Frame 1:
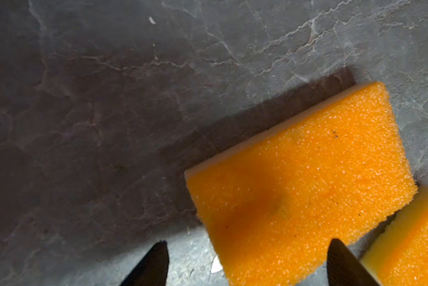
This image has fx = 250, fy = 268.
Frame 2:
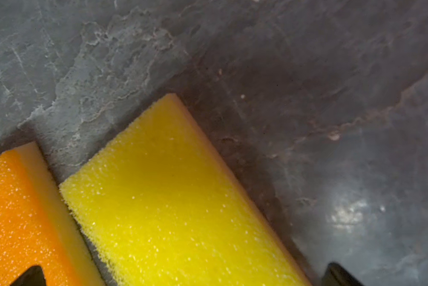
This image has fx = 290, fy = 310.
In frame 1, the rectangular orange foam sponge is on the right.
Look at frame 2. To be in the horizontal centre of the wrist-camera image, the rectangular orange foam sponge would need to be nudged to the right.
